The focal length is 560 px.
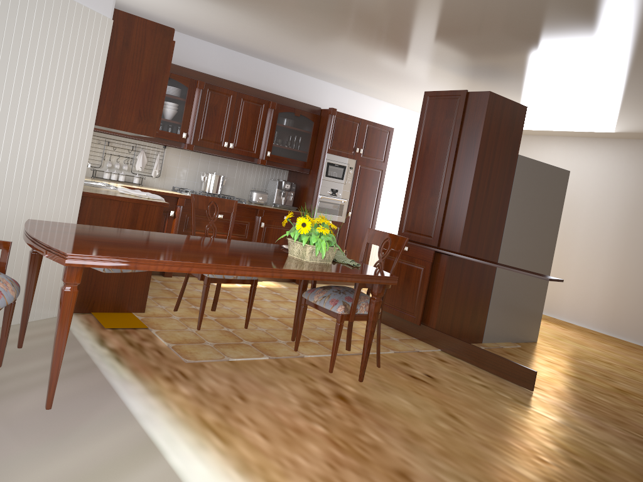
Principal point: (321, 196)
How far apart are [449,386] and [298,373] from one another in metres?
1.04

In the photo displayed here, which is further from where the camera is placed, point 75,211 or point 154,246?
point 75,211

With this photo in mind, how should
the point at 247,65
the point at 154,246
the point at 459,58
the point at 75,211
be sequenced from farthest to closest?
the point at 247,65, the point at 459,58, the point at 75,211, the point at 154,246

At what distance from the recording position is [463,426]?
3013mm

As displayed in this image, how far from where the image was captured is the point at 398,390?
3391 millimetres

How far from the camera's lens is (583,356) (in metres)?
5.33

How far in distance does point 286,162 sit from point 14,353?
3.74m

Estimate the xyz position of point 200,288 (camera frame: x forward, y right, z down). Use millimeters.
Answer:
(5151, -1122, 852)

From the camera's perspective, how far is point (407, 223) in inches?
204

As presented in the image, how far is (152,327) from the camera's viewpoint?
3.69 metres

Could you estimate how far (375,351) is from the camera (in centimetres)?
414

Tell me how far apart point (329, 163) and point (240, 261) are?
416 centimetres

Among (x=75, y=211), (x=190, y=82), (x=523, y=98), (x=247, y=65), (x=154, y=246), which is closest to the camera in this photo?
(x=154, y=246)

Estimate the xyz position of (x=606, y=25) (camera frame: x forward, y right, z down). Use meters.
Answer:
(3.45, 1.77, -1.07)

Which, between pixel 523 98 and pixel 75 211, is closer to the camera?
pixel 75 211

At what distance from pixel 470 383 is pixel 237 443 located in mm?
2008

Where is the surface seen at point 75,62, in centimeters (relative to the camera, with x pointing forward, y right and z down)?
(336, -149, -81)

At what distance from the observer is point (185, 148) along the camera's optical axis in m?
5.44

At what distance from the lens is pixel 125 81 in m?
3.75

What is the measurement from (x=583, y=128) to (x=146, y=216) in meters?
5.47

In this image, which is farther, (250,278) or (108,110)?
(108,110)

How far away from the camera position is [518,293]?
5.31 m

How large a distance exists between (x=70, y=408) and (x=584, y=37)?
12.2 feet
